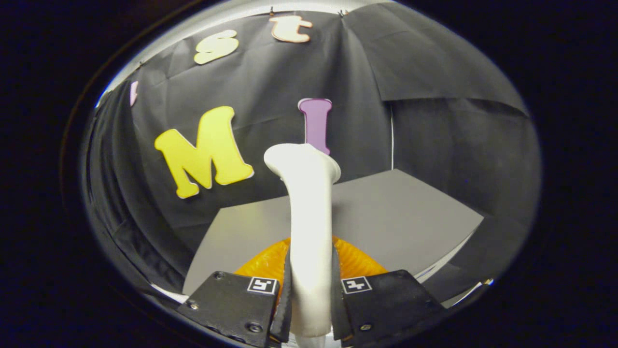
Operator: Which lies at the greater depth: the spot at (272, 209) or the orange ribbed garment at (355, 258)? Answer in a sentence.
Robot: The spot at (272, 209) is further.
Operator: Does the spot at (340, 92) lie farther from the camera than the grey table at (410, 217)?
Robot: Yes
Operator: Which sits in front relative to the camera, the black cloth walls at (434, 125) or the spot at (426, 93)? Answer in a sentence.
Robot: That would be the spot at (426, 93).
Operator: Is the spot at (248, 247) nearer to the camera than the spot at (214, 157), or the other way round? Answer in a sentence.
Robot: That would be the spot at (248, 247).
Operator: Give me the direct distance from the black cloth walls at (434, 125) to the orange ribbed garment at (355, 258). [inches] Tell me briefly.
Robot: Around 23.4 in, point to point.
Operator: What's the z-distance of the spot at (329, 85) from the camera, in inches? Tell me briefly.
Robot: Approximately 21.2 in.
